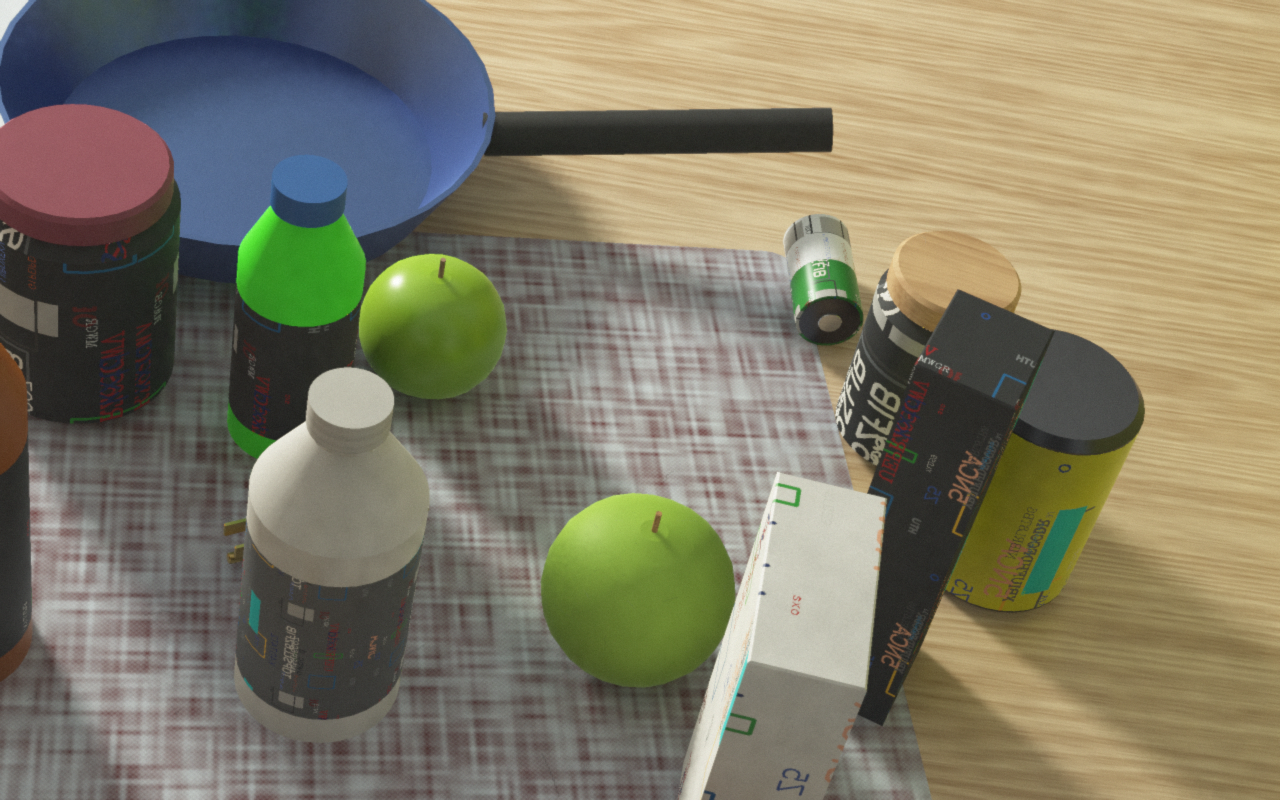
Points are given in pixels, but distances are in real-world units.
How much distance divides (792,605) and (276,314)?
284mm

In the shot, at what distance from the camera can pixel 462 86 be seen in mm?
1121

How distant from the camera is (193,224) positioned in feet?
3.461

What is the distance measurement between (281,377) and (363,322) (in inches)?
2.65

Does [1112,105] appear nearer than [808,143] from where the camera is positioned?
No

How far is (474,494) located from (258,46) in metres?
0.323

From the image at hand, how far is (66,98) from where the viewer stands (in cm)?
110.3

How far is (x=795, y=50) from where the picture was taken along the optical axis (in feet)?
4.112

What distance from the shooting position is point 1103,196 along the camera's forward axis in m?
1.207

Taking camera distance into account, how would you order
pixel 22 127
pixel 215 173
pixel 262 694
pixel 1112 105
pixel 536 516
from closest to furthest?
pixel 262 694 < pixel 22 127 < pixel 536 516 < pixel 215 173 < pixel 1112 105

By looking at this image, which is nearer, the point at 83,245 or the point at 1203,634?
the point at 83,245

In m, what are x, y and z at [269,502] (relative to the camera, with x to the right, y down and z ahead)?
(-0.132, 0.037, 0.791)

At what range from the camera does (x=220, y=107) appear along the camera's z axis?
3.675ft

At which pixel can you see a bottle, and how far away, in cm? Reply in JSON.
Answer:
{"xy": [330, 565], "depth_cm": 78.9}

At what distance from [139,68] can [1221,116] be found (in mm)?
612

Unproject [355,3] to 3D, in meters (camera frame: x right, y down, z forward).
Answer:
(-0.149, -0.208, 1.159)

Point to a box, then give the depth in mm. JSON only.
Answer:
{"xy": [942, 471], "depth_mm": 819}

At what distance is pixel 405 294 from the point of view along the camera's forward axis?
3.177 ft

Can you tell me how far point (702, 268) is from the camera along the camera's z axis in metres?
1.105
